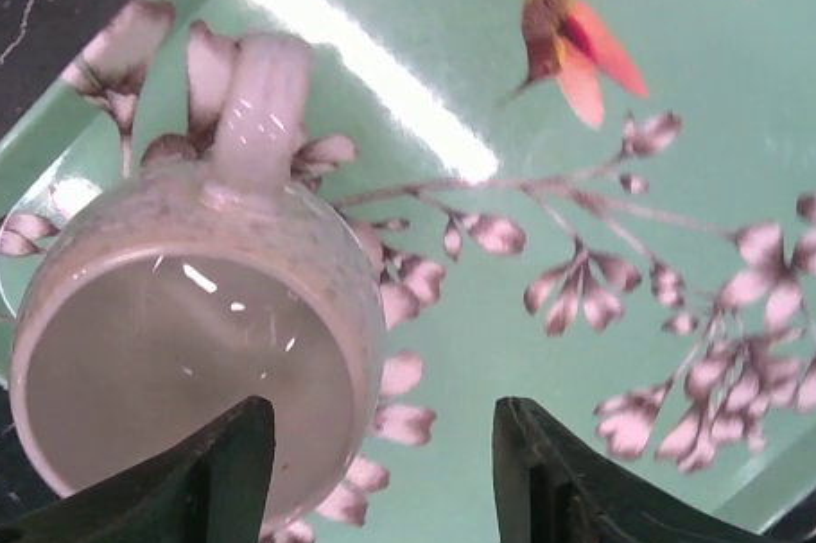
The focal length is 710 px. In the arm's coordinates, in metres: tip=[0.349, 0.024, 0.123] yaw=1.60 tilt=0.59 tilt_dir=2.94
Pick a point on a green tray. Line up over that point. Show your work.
Green tray: pixel (680, 267)
Going straight down, the gripper lands at: (372, 377)
Error right in the picture ≈ 0.127 m
Error up in the picture ≈ 0.004 m
Picture right, in the arm's axes = (cos(yaw), sin(yaw)) = (cos(1.60), sin(1.60)) = (-0.029, 1.000)
Picture up, in the arm's axes = (-sin(yaw), cos(yaw)) = (-1.000, -0.029)
Move = error right × picture right + error up × picture up = 0.127 × (-0.029, 1.000) + 0.004 × (-1.000, -0.029) = (-0.008, 0.127) m
New position = tip + move = (0.349, 0.024) + (-0.008, 0.127) = (0.341, 0.151) m
Length of the move = √((-0.008)² + 0.127²) = 0.127 m
Lined up already (within 0.02 m)? 0.127 ≥ 0.02, so no
